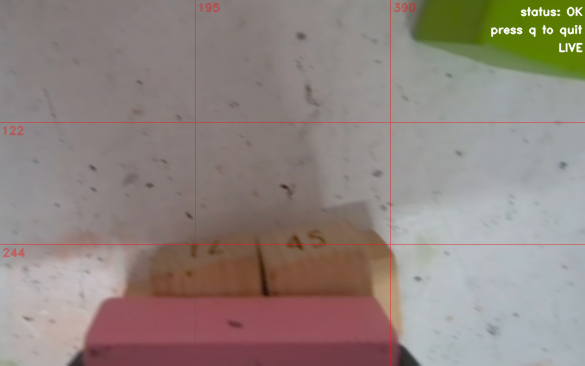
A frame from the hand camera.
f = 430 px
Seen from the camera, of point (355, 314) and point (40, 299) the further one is point (40, 299).
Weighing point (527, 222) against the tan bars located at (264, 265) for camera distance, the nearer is the tan bars located at (264, 265).
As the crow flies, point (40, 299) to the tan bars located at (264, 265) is 0.069m.
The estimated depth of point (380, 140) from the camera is 0.126m.
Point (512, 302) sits 0.154m from the camera.
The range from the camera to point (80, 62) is 0.102m.
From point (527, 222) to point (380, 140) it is 0.056m.
